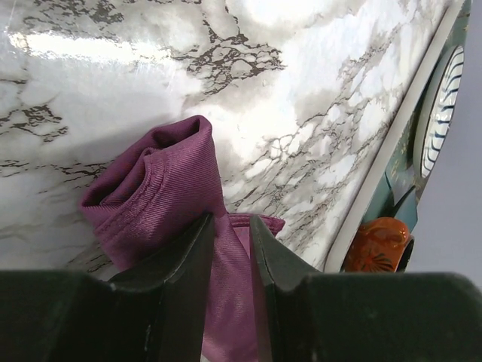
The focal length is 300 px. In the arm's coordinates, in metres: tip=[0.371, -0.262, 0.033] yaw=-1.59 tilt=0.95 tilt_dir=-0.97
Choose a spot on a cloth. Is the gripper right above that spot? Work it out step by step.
Cloth: at (163, 182)
Where the gripper would land: (219, 216)
Gap right in the picture ≈ -0.037 m
Gap up in the picture ≈ 0.033 m
Picture right, in the arm's axes = (cos(yaw), sin(yaw)) = (cos(-1.59), sin(-1.59)) = (-0.019, -1.000)
Picture up, in the arm's axes = (-sin(yaw), cos(yaw)) = (1.000, -0.019)
Move = gap right * picture right + gap up * picture up = -0.037 * (-0.019, -1.000) + 0.033 * (1.000, -0.019) = (0.034, 0.036) m
Target = tip + move = (0.371, -0.262) + (0.034, 0.036) = (0.405, -0.226) m
Length of the move = sqrt(0.034^2 + 0.036^2) = 0.050 m
Lined up (within 0.02 m)? 0.050 >= 0.02, so no
